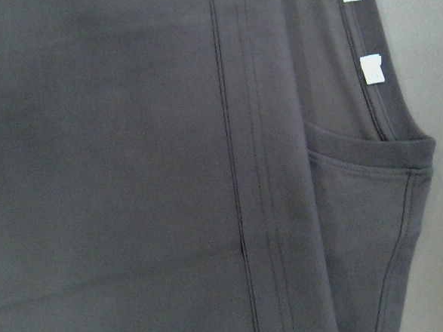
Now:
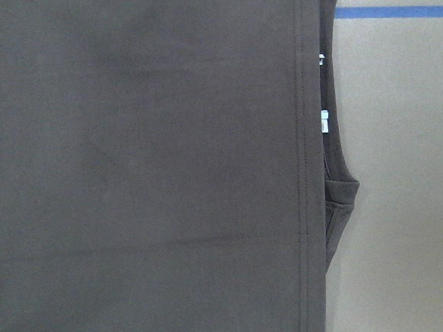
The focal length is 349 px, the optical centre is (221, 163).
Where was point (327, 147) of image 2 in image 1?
[387, 100]
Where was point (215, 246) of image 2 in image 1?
[262, 249]
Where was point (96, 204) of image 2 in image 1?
[87, 217]
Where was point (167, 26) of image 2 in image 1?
out of view
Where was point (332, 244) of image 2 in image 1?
[414, 223]
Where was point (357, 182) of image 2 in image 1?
[430, 138]
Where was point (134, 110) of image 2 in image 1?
[125, 83]
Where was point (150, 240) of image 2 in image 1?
[171, 254]
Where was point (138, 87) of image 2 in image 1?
[127, 52]
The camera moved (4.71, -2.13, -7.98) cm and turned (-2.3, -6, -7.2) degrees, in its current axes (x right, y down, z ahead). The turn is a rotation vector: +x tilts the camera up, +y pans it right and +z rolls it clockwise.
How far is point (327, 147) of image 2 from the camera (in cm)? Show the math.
Match in image 1: (387, 100)
Lens distortion: small
Corrected for the turn = (387, 100) rotated by (2.3, 6, 7.2) degrees = (444, 106)
Disparity in x = 444 − 327 = 117 px
Pixels from centre = 444 − 221 = 223 px
Depth = (focal length × move right − pixels from centre × move ahead) / disparity = (349 × 4.71 − 223 × (-7.98)) / 117 = (1643.79 − (-1779.54)) / 117 = 3423.33 / 117 = 29.3 cm
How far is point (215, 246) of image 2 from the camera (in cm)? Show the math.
Match in image 1: (262, 249)
Lens distortion: small
Corrected for the turn = (262, 249) rotated by (2.3, 6, 7.2) degrees = (289, 242)
Disparity in x = 289 − 215 = 74 px
Pixels from centre = 289 − 221 = 68 px
Depth = (focal length × move right − pixels from centre × move ahead) / disparity = (349 × 4.71 − 68 × (-7.98)) / 74 = (1643.79 − (-542.64)) / 74 = 2186.43 / 74 = 29.5 cm
